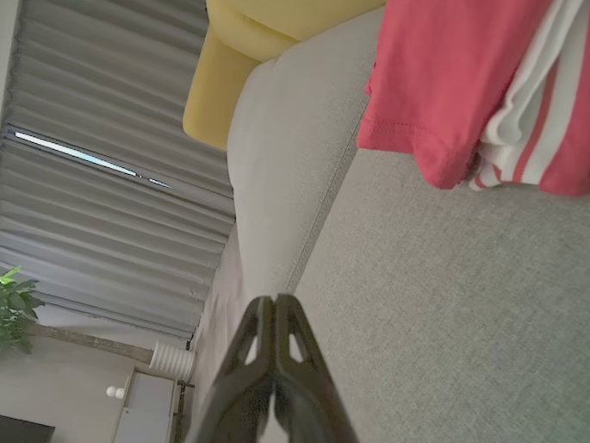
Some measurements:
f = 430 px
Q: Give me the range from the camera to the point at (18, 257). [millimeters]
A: The point at (18, 257) sits about 3691 millimeters away.
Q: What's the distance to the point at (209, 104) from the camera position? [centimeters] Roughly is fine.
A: Roughly 272 centimeters.
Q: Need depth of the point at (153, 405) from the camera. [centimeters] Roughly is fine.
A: Roughly 274 centimeters from the viewpoint.
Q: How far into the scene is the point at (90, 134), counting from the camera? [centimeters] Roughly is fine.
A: I'd say 348 centimeters.
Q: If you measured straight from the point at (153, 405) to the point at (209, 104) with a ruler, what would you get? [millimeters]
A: About 2027 millimeters.
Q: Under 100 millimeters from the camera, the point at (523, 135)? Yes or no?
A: No
